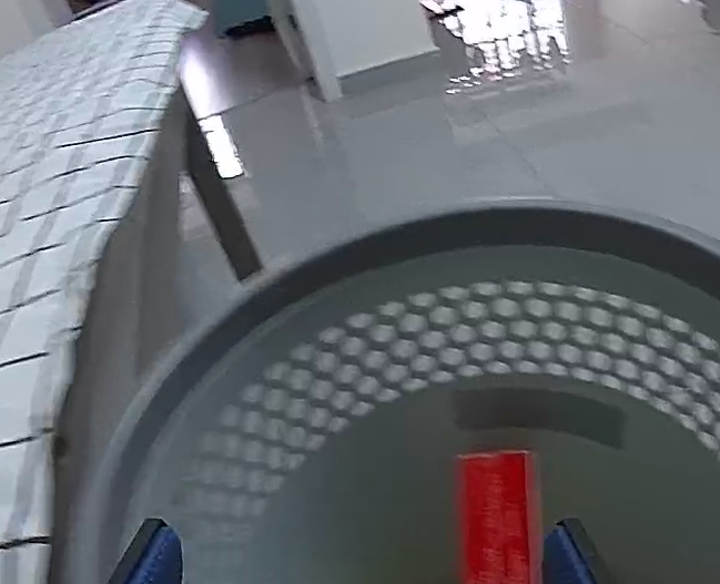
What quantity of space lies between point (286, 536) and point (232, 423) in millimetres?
71

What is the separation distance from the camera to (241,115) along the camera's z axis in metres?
2.512

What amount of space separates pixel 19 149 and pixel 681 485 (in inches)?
19.81

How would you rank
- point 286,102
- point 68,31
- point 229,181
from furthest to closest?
point 286,102 → point 229,181 → point 68,31

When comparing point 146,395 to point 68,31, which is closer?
point 146,395

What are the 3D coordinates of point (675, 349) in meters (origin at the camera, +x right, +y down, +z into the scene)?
(0.131, 0.021, 0.262)

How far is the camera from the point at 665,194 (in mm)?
1479

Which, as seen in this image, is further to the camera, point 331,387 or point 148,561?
point 331,387

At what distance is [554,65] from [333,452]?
7.111ft

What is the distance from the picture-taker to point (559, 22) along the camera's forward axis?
99.86 inches

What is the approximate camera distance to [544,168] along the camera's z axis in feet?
5.522

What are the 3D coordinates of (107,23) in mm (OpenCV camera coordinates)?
(-359, -396, 887)

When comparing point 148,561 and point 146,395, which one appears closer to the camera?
point 148,561

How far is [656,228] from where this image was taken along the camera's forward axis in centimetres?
24.7

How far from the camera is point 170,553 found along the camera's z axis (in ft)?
0.344

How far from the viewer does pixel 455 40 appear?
259.5 cm

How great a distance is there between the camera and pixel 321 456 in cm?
31.9

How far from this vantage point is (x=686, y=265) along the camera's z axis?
0.242 metres

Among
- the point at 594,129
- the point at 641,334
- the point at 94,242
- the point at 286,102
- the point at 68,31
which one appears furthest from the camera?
the point at 286,102

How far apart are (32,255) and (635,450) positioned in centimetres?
31.7

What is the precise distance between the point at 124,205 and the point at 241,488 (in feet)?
0.529

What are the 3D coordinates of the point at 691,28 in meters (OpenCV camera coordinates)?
(1.250, -1.045, 2.260)

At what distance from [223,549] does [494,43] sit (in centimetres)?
252.5
